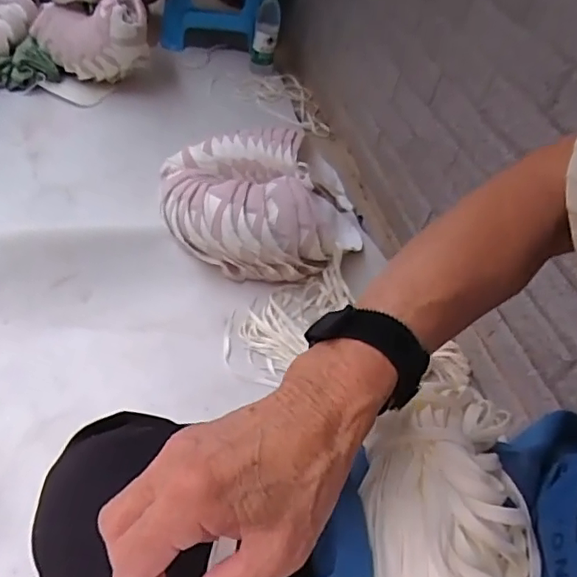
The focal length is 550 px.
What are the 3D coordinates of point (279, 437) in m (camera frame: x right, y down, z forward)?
(-0.004, 0.065, 0.243)

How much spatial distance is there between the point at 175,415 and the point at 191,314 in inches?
7.07

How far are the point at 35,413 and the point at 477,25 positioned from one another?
88.7 centimetres

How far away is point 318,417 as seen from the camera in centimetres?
25.1

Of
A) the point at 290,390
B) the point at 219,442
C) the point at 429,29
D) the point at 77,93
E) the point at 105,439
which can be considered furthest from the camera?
the point at 77,93

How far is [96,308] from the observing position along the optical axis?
2.976 feet

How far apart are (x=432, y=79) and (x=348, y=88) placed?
553 mm

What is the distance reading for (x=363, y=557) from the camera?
0.30 m

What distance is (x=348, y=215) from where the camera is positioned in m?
1.14

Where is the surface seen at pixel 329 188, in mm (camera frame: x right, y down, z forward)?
(84, -208, 1131)

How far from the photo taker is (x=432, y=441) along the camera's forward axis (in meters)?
0.34

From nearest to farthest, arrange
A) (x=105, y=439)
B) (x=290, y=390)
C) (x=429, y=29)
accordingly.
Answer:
(x=290, y=390) → (x=105, y=439) → (x=429, y=29)

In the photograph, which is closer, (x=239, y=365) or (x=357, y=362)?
(x=357, y=362)

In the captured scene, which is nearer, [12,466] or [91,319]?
[12,466]

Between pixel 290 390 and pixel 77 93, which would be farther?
pixel 77 93

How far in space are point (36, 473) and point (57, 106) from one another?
995 millimetres

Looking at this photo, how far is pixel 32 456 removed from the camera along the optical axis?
0.74 metres

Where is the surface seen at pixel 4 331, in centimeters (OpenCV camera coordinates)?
(-45.3, 6.9, 85.1)

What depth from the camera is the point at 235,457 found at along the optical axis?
0.768 ft

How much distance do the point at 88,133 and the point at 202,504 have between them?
1371mm

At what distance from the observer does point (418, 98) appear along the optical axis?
3.228 ft

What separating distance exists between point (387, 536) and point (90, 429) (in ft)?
0.65

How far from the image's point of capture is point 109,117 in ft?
4.66
